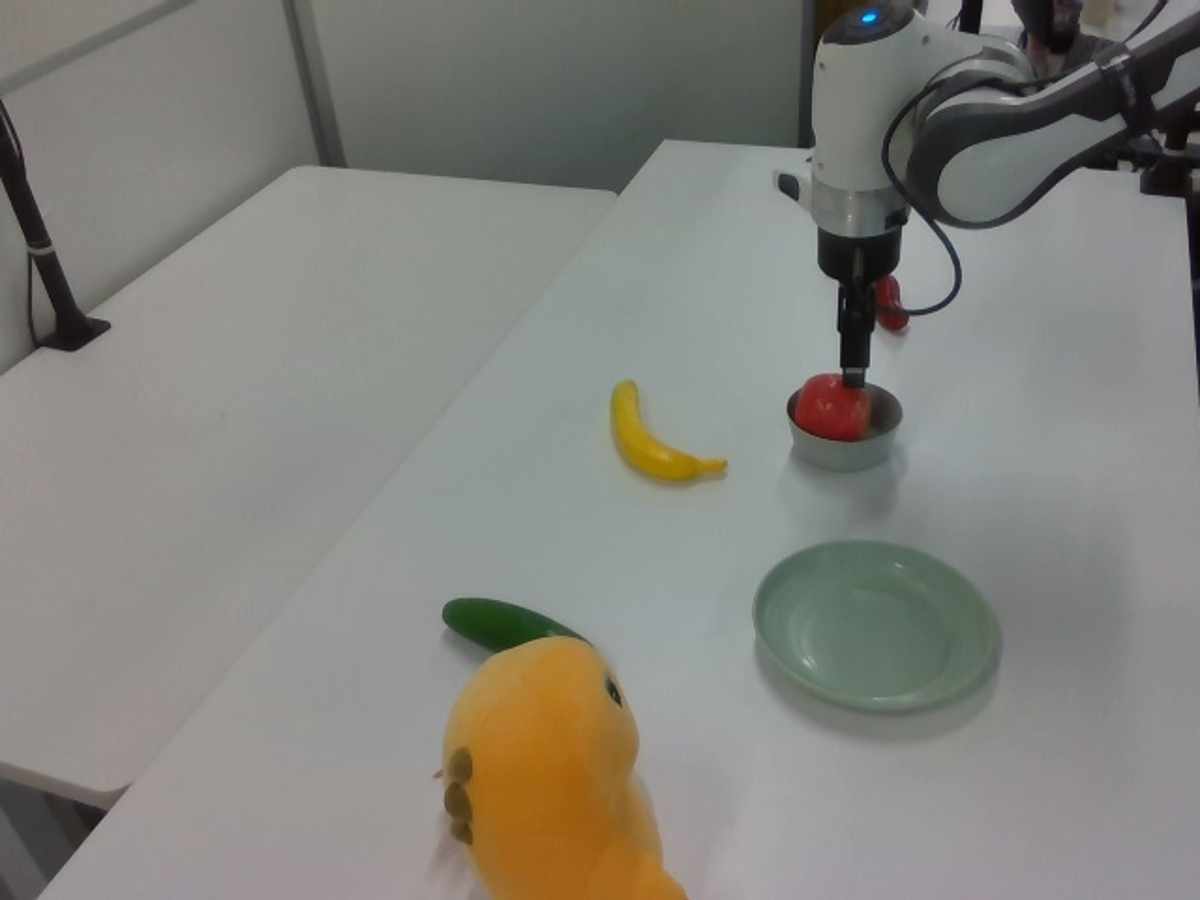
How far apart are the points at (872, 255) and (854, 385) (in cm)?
14.0
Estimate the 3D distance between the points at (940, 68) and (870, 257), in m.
0.176
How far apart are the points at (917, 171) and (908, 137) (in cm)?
8.9
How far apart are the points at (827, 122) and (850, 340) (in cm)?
20.5
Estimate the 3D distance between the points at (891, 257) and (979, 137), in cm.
20.5
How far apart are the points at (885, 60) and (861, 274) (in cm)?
20.5
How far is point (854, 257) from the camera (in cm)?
102.4
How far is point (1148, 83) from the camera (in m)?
0.798
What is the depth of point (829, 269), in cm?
104.9
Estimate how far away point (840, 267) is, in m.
1.037
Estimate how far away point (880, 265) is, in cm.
103.0
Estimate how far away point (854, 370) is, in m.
1.092
